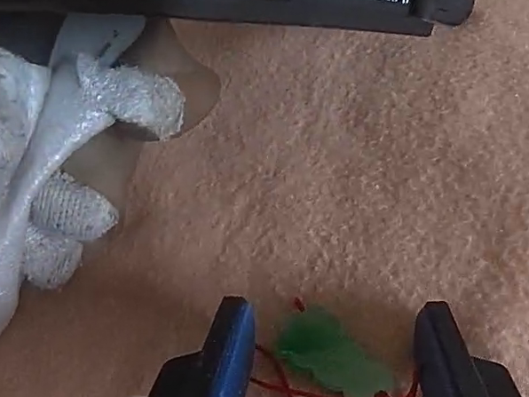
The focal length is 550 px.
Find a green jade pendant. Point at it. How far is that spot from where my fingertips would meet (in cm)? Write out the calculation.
Where the fingertips would meet: pixel (327, 321), depth ≈ 12.9 cm
Green jade pendant: pixel (334, 355), depth ≈ 12.4 cm
Ahead = object depth − fingertip depth = 12.4 − 12.9 = -0.5 cm
Right of the fingertips ≈ 0.1 cm
Down from the fingertips ≈ 0.7 cm
Total distance = √(ahead² + right² + down²) = √((-0.5)² + 0.1² + 0.7²) = 0.9 cm
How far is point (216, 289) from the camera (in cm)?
14.2
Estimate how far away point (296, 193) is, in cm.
15.6
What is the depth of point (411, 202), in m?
0.15
